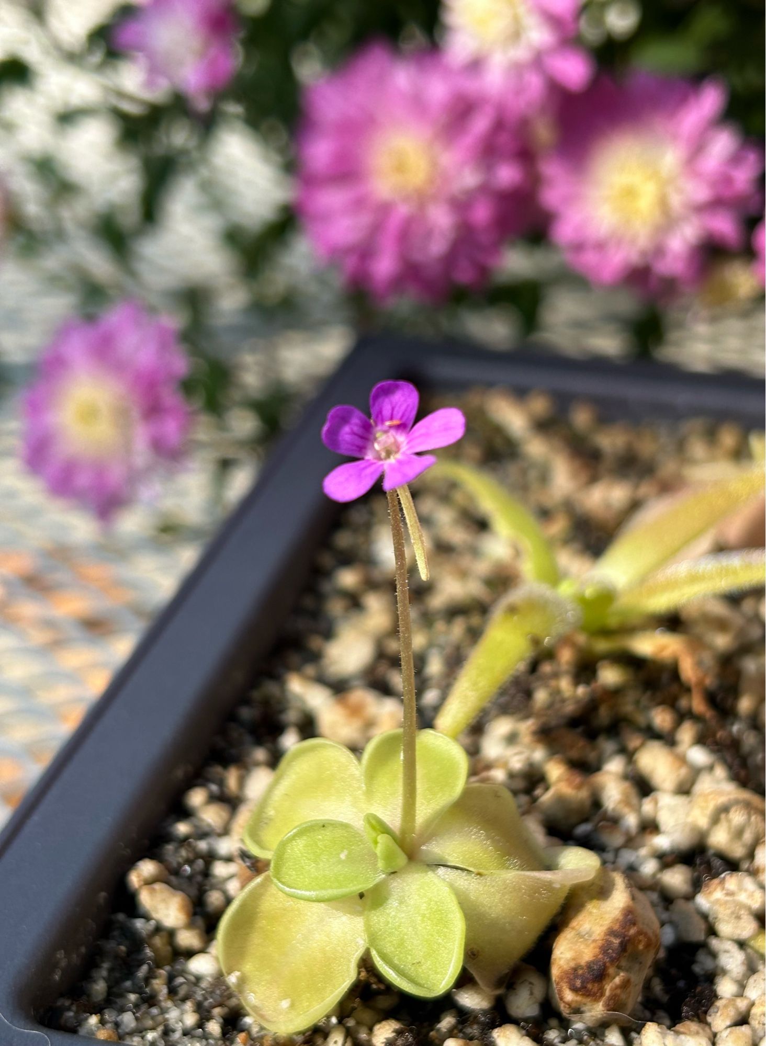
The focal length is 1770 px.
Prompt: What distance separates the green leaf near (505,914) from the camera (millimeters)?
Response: approx. 250 mm

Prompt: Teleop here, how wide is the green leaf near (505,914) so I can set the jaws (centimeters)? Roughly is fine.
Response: approx. 2 cm

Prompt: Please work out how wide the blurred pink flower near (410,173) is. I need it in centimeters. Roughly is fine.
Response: approx. 5 cm

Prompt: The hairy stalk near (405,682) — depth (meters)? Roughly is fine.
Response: approx. 0.24 m

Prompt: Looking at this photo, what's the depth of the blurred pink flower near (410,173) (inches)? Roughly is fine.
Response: approx. 15 in

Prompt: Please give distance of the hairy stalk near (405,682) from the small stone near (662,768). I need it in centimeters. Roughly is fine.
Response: approx. 7 cm

